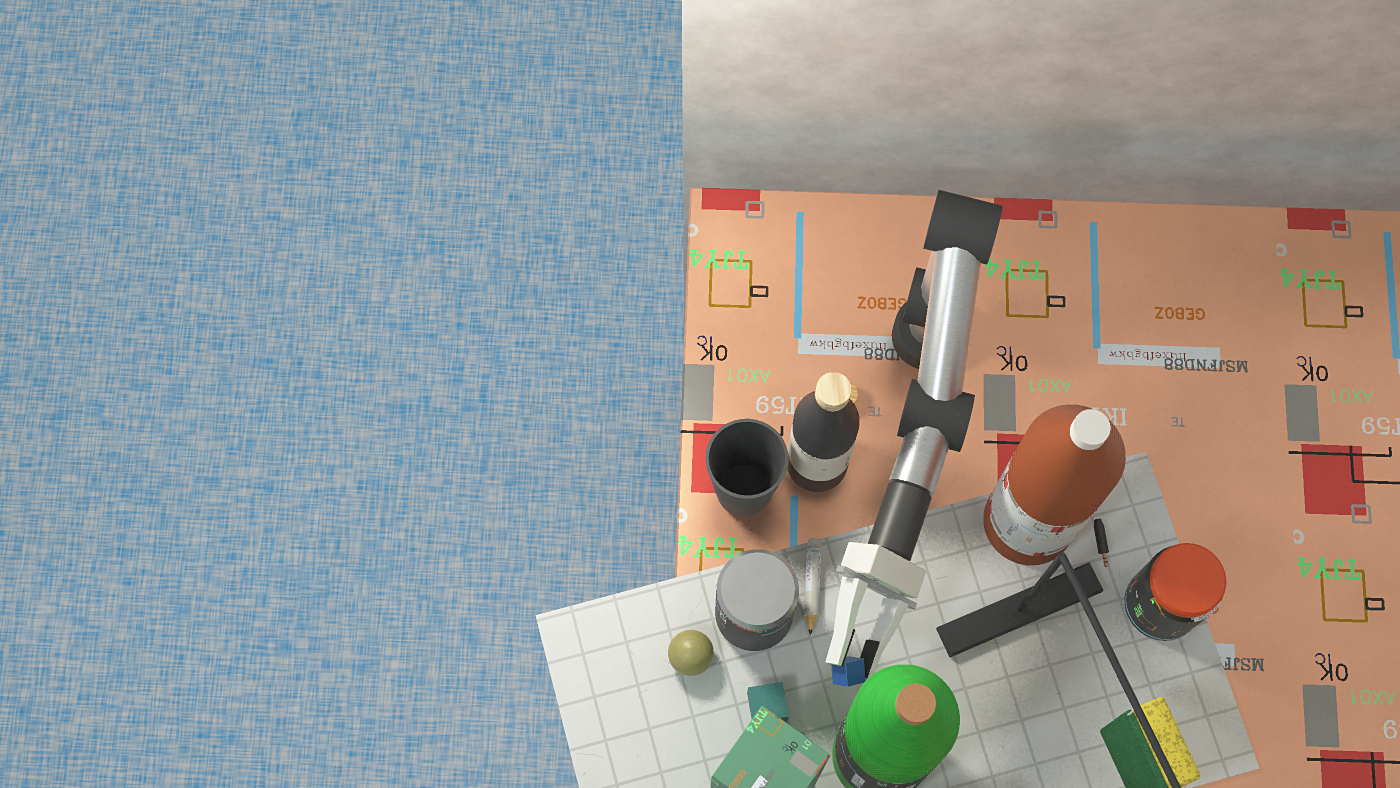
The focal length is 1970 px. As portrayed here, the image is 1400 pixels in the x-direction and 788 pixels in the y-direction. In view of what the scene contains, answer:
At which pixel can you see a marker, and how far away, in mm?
(812, 582), 1860 mm

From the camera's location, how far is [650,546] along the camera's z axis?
2.742 m

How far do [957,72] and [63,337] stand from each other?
59.46 inches

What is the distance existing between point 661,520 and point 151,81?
1.024 metres

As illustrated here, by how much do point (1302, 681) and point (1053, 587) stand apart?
0.248 meters

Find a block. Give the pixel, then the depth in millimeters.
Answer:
(768,699), 1807 millimeters

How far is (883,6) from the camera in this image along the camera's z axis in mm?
1776

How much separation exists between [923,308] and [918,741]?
44.8 centimetres

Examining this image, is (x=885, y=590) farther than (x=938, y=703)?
Yes

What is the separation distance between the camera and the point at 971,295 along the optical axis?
172.5cm

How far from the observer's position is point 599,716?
183.4 centimetres

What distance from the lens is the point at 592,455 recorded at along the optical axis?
9.126ft

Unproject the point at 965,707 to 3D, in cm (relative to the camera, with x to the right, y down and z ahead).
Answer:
(24.8, 29.2, 183.8)

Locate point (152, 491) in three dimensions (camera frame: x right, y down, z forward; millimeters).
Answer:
(-767, 137, 2762)

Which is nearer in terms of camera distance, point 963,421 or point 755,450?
point 963,421

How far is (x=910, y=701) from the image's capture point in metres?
1.528

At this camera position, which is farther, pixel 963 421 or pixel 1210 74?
pixel 1210 74

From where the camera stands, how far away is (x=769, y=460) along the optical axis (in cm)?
186.4

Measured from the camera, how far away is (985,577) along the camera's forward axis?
6.155 ft
